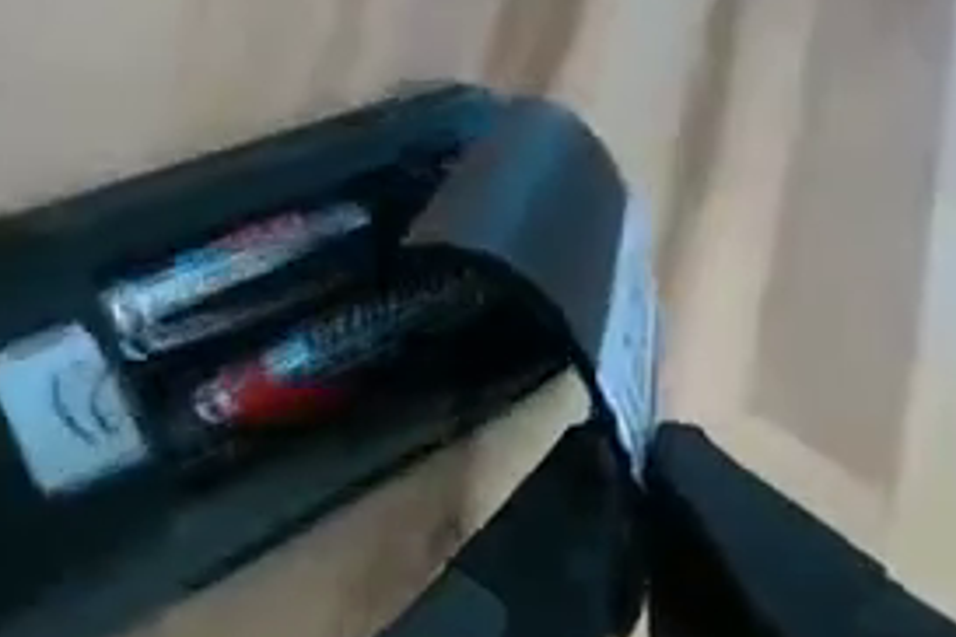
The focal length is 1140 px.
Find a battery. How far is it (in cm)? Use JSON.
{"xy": [180, 302], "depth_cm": 11.3}
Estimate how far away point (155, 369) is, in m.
0.11
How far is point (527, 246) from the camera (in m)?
0.11
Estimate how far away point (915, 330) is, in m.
0.22
